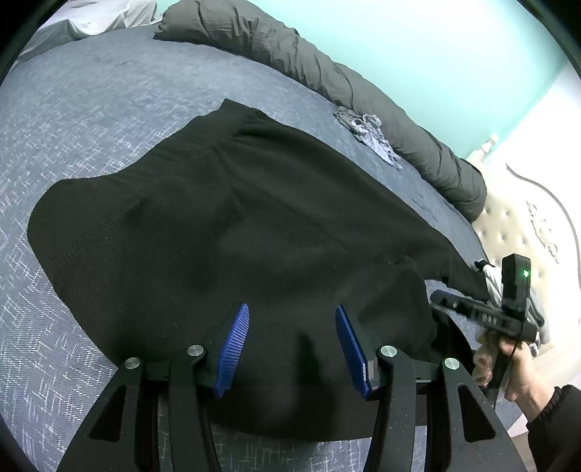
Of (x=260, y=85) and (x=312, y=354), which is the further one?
(x=260, y=85)

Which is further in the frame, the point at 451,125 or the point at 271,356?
the point at 451,125

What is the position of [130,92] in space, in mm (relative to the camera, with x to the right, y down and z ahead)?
(-232, -226, 201)

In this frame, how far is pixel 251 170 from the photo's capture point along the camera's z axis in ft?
0.727

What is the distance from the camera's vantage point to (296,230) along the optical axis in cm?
21.5

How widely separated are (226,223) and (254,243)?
2.8 centimetres

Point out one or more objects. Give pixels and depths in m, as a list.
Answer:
- small crumpled grey cloth (366, 138): 0.636 m
- black garment (225, 225): 0.172 m
- rolled dark duvet (326, 76): 0.631 m

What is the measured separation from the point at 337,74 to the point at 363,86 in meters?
0.127

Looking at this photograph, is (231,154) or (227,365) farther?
(231,154)

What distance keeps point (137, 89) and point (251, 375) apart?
39.3 centimetres

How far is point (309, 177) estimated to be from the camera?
0.270m

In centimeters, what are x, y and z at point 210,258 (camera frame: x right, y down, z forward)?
(-5.8, 0.7, 15.4)

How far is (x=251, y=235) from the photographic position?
18.4 cm

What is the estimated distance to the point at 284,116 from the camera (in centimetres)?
39.1

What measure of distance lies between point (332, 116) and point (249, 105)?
1.234ft

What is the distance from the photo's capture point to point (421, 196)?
0.679 metres

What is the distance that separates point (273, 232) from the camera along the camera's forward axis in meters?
0.199

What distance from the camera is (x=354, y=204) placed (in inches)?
11.56
